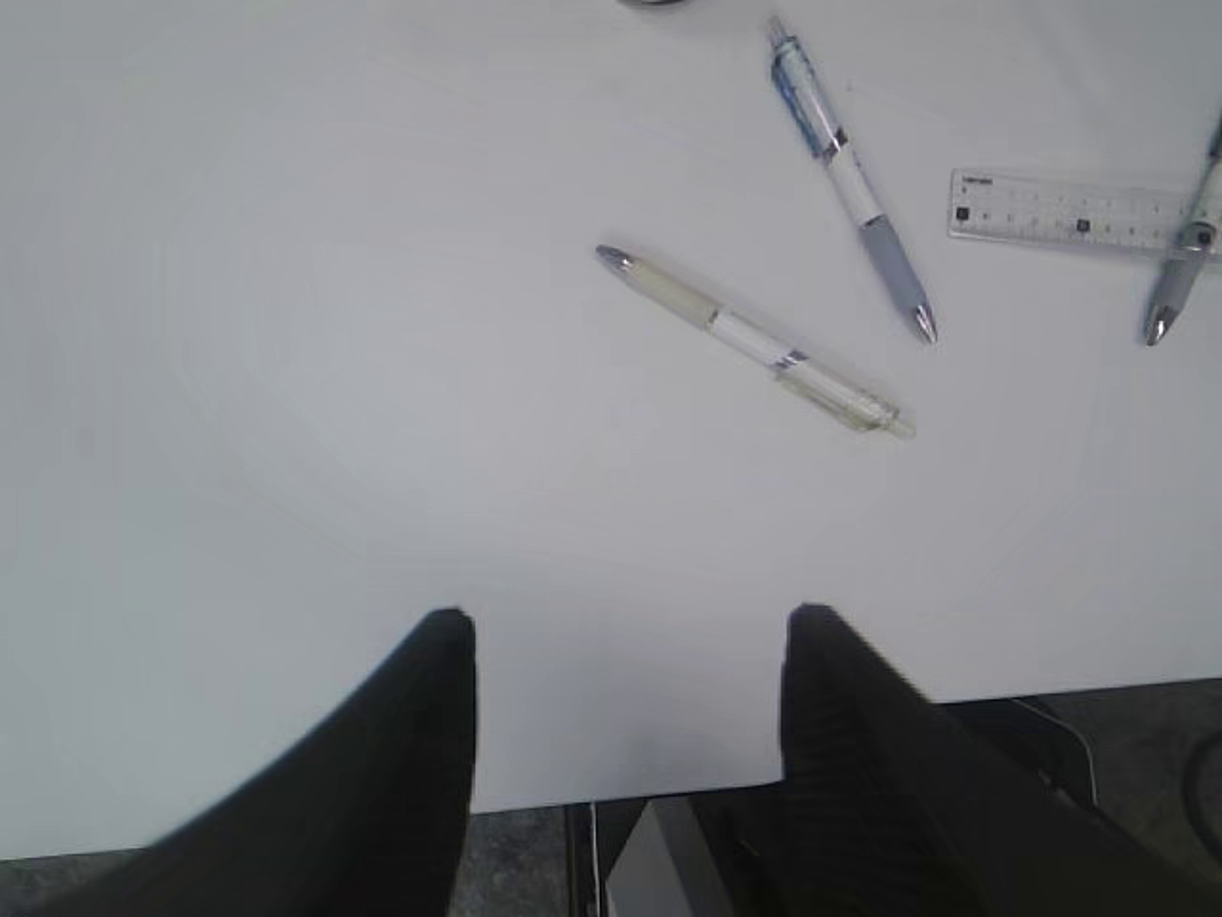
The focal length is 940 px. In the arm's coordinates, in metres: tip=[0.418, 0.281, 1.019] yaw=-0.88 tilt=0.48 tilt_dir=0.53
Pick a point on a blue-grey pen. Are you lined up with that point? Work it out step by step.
Blue-grey pen: at (795, 81)
Where the gripper would land: (567, 573)
Gap right in the picture: about 0.090 m
Gap up in the picture: about 0.200 m
Picture right, in the arm's axes = (cos(yaw), sin(yaw)) = (cos(-0.88), sin(-0.88)) = (0.637, -0.771)
Picture up, in the arm's axes = (-sin(yaw), cos(yaw)) = (0.771, 0.637)
Move = gap right * picture right + gap up * picture up = 0.090 * (0.637, -0.771) + 0.200 * (0.771, 0.637) = (0.212, 0.058) m
Goal = tip + move = (0.418, 0.281) + (0.212, 0.058) = (0.630, 0.339) m
Length of the move = sqrt(0.212^2 + 0.058^2) = 0.220 m
Lined up (within 0.02 m)? 0.220 >= 0.02, so no
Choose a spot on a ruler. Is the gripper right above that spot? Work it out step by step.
Ruler: at (995, 205)
Where the gripper would land: (567, 573)
Gap right in the picture: about 0.178 m
Gap up in the picture: about 0.154 m
Picture right, in the arm's axes = (cos(yaw), sin(yaw)) = (cos(-0.88), sin(-0.88)) = (0.637, -0.771)
Picture up, in the arm's axes = (-sin(yaw), cos(yaw)) = (0.771, 0.637)
Move = gap right * picture right + gap up * picture up = 0.178 * (0.637, -0.771) + 0.154 * (0.771, 0.637) = (0.232, -0.039) m
Goal = tip + move = (0.418, 0.281) + (0.232, -0.039) = (0.650, 0.242) m
Length of the move = sqrt(0.232^2 + (-0.039)^2) = 0.235 m
Lined up (within 0.02 m)? 0.235 >= 0.02, so no
